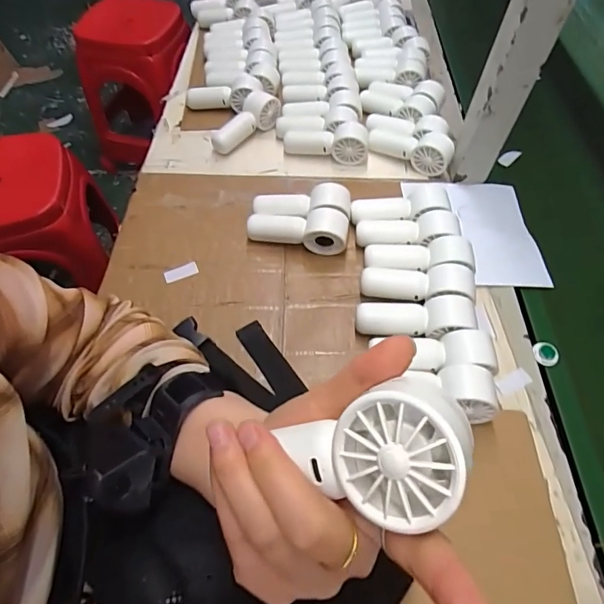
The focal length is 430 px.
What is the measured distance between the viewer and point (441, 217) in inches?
17.97

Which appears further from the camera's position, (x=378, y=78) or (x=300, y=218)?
(x=378, y=78)

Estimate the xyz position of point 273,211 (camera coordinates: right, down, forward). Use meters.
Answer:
(-0.033, -0.105, 0.480)

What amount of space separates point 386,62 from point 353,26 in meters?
0.12

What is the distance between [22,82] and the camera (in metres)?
1.75

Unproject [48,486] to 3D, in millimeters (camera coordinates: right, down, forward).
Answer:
(-155, 110, 282)

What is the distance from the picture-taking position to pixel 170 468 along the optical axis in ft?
0.89

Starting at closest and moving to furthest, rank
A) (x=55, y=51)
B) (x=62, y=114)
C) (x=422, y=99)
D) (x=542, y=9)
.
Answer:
(x=542, y=9) < (x=422, y=99) < (x=62, y=114) < (x=55, y=51)

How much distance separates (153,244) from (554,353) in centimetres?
43.6

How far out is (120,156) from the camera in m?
1.42

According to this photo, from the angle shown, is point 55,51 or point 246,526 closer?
point 246,526

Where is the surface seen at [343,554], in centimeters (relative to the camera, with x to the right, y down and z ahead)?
(1.5, 9.1, 17.2)

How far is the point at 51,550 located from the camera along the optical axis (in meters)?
0.28

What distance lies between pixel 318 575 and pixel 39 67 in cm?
228.0

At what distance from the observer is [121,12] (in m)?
1.18

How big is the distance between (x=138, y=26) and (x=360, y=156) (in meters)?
1.06

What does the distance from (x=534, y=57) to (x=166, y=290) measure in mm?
438

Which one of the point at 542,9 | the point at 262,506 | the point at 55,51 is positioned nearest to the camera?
the point at 262,506

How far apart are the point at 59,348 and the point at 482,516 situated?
36.2cm

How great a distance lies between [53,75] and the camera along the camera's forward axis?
1739 millimetres

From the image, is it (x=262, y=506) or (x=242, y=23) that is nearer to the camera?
(x=262, y=506)

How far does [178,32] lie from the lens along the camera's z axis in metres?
1.16

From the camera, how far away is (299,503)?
0.547 feet
